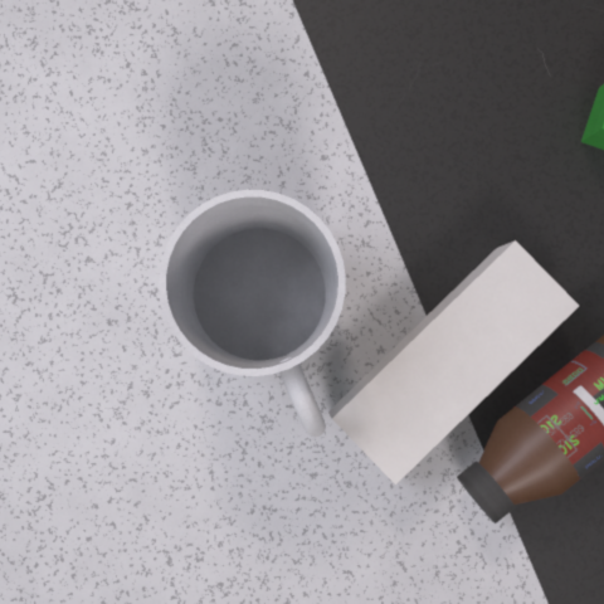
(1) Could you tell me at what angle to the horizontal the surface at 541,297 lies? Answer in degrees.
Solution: 0
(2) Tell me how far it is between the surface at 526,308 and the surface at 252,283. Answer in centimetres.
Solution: 14.4
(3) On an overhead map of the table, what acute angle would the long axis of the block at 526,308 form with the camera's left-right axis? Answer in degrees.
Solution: 44
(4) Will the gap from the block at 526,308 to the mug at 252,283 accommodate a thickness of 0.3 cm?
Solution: Yes.
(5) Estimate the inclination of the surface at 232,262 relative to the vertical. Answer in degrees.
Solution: 90
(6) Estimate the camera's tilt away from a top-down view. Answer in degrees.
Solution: 2
